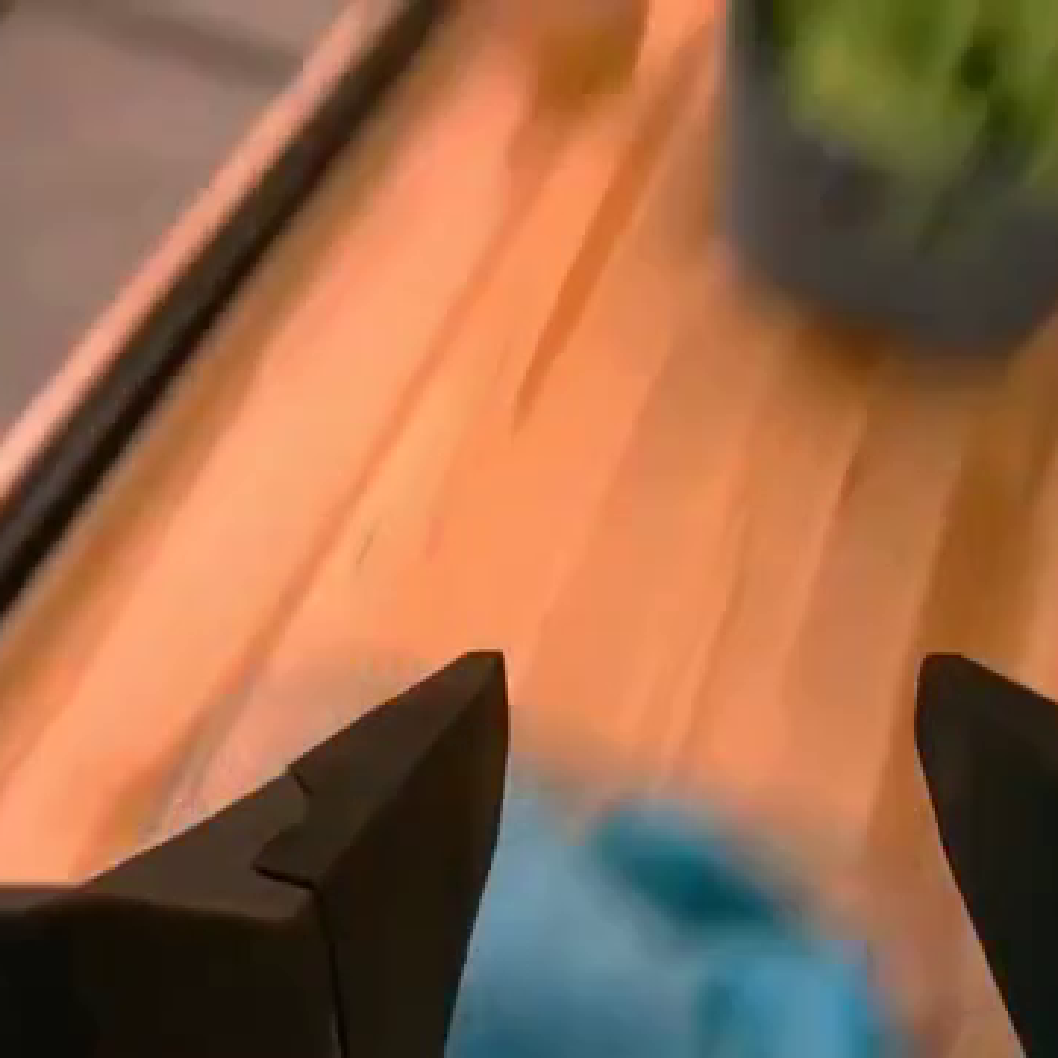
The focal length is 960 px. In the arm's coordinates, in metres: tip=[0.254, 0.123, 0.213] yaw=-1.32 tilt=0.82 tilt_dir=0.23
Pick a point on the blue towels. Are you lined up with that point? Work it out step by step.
Blue towels: pixel (662, 938)
Where the gripper would land if lowered straight down: (652, 914)
Error right in the picture ≈ -0.002 m
Error up in the picture ≈ -0.014 m
Picture right, in the arm's axes = (cos(yaw), sin(yaw)) = (cos(-1.32), sin(-1.32)) = (0.248, -0.969)
Picture up, in the arm's axes = (-sin(yaw), cos(yaw)) = (0.969, 0.248)
Move = error right × picture right + error up × picture up = -0.002 × (0.248, -0.969) + (-0.014) × (0.969, 0.248) = (-0.014, -0.002) m
Goal = tip + move = (0.254, 0.123) + (-0.014, -0.002) = (0.240, 0.121) m
Length of the move = √((-0.014)² + (-0.002)²) = 0.014 m
Lined up (within 0.02 m)? 0.014 < 0.02, so yes
